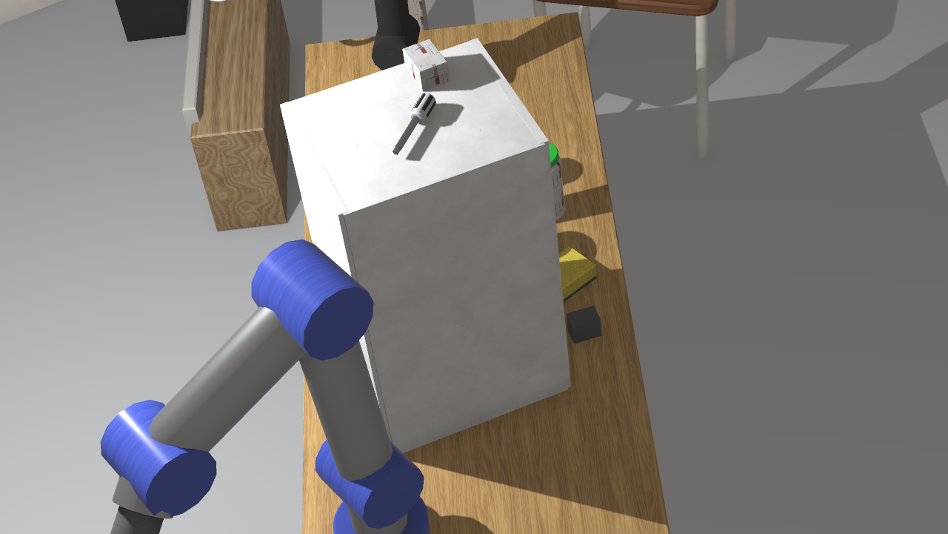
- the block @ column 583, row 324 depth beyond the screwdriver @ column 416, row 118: 37 cm
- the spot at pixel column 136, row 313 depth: 399 cm
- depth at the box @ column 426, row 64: 245 cm
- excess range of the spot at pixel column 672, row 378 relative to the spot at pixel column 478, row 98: 125 cm
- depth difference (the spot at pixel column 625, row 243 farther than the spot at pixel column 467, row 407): 132 cm
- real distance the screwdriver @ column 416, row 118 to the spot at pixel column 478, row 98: 10 cm
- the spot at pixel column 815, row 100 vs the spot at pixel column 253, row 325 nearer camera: the spot at pixel column 253, row 325
